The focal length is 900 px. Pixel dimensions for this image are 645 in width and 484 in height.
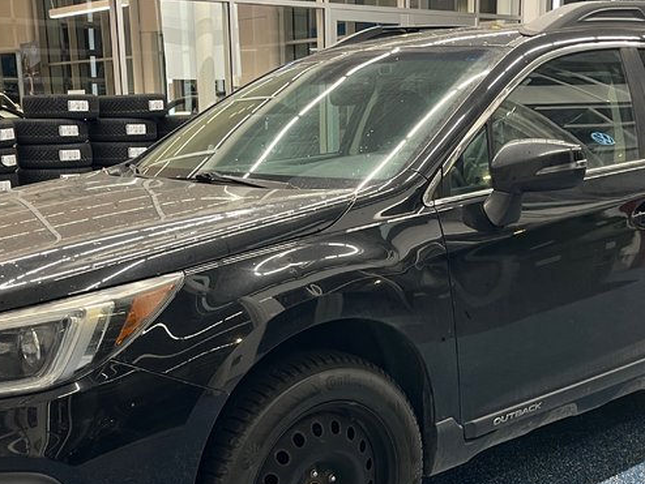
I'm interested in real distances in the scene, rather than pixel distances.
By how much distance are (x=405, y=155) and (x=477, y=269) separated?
14.3 inches

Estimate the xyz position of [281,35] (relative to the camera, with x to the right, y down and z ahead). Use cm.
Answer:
(-55, -273, 1226)

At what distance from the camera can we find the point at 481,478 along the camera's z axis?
307 cm

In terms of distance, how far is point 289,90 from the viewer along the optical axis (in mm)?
3201

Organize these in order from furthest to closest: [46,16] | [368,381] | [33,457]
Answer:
[46,16] → [368,381] → [33,457]

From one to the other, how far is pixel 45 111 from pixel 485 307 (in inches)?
291

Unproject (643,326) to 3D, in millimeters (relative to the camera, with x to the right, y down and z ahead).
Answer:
(1058, 281, 2946)

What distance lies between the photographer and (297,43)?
40.8ft

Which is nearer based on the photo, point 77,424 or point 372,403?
point 77,424

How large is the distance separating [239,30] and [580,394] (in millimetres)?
9526

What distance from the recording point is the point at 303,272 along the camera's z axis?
2.10 meters

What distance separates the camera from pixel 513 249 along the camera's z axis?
2506 mm

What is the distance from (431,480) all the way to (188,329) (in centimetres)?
151

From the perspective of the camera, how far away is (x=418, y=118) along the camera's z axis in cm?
260

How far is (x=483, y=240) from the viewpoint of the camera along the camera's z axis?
2.44m

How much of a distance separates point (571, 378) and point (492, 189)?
2.28 ft

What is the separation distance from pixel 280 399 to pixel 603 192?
1.32m

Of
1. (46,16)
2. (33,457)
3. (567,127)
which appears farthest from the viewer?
(46,16)

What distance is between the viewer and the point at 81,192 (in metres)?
2.74

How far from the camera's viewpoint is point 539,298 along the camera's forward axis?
258 cm

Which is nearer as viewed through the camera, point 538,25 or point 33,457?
point 33,457

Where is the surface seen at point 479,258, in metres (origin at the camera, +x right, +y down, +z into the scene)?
(0.43, 0.05, 2.43)

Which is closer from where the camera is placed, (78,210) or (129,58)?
(78,210)
